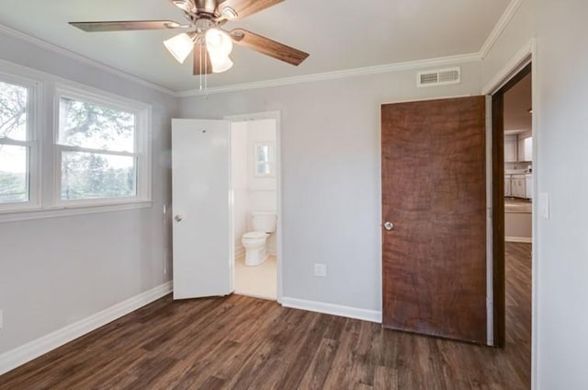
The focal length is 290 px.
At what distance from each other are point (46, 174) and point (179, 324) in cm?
166

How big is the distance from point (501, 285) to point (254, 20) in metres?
2.66

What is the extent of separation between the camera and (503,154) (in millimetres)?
2271

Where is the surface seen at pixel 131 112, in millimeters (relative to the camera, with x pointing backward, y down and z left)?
(-3031, -853, 1681)

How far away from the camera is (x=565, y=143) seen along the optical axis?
127 centimetres

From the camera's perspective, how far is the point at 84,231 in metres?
2.53

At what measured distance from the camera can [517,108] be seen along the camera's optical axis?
13.8 feet

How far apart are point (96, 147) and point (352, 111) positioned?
241 centimetres

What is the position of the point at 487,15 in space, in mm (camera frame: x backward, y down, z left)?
(-1859, -1142, -1230)

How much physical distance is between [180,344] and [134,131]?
7.02 feet

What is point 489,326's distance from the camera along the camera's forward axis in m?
2.32

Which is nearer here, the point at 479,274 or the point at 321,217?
the point at 479,274

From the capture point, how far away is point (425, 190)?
2.42 meters

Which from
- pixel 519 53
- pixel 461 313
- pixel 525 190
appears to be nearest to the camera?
pixel 519 53

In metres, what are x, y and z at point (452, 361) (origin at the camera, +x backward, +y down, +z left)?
(-2.12, 1.20, -1.15)

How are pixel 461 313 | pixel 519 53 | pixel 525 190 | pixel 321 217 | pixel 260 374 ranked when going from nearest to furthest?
pixel 519 53, pixel 260 374, pixel 461 313, pixel 321 217, pixel 525 190

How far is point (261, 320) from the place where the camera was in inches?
108

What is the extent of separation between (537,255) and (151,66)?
10.5 feet

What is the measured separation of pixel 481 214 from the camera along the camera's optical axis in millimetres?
2299

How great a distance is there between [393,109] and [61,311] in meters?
3.21

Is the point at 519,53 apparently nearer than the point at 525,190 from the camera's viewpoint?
Yes

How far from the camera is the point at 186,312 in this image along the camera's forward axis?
2.94 meters

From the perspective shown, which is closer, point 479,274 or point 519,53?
point 519,53
